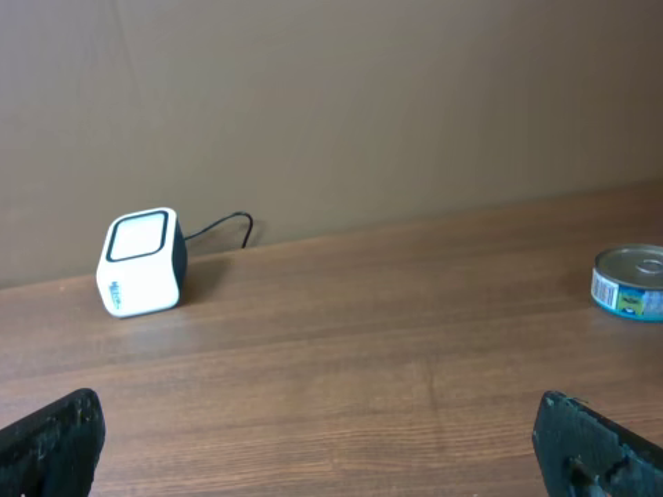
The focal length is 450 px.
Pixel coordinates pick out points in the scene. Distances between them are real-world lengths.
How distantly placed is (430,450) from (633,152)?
527mm

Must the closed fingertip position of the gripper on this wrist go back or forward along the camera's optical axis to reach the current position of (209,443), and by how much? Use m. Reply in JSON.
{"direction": "forward", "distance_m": 0.235}

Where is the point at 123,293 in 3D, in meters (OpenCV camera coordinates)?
(-0.237, 0.051, 0.503)

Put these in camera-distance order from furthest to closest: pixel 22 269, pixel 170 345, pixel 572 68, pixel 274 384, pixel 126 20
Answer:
pixel 22 269 → pixel 572 68 → pixel 126 20 → pixel 170 345 → pixel 274 384

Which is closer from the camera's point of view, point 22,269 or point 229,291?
point 229,291

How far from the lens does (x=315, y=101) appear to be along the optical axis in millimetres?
569

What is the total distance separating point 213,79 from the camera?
1.820 ft

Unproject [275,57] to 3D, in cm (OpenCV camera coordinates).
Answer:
(-6.9, -23.4, 54.5)

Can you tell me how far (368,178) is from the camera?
2.013ft

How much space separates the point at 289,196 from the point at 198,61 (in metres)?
0.206

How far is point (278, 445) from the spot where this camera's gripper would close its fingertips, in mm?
250

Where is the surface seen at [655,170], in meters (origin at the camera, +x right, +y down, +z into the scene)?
(0.439, -0.106, 0.614)

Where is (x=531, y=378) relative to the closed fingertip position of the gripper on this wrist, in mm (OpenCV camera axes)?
(152, 63, 242)

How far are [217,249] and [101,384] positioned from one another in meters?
0.275

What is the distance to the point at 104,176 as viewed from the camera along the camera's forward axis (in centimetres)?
60.6

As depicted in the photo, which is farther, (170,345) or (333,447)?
(170,345)

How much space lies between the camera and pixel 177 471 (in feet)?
1.024

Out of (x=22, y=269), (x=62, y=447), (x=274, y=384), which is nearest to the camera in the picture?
(x=62, y=447)

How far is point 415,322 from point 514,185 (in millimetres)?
306

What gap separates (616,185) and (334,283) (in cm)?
42.3

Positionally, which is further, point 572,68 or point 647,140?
point 647,140

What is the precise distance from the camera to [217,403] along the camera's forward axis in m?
0.366

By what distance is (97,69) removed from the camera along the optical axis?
54.7 cm

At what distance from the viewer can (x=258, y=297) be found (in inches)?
20.06

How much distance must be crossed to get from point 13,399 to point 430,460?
387 millimetres

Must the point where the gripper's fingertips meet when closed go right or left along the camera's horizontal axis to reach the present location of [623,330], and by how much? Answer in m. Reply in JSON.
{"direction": "right", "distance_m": 0.240}

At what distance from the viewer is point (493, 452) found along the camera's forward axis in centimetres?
28.7
